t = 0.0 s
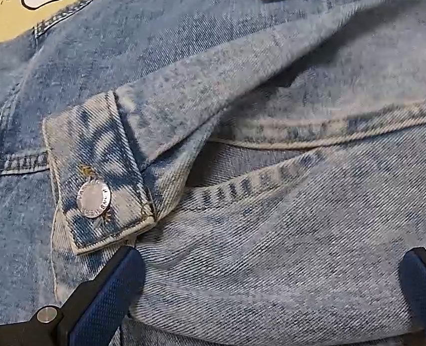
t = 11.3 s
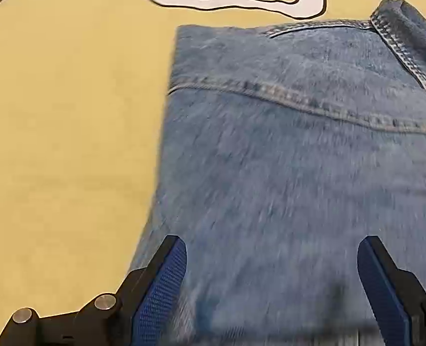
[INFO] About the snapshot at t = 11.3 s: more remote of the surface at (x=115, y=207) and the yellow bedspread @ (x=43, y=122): the yellow bedspread @ (x=43, y=122)
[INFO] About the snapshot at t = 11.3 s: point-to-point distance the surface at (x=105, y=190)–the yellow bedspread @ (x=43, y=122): 95 millimetres
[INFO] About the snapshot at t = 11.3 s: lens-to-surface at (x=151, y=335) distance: 85 millimetres
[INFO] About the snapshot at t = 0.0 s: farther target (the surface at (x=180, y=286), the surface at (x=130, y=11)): the surface at (x=130, y=11)
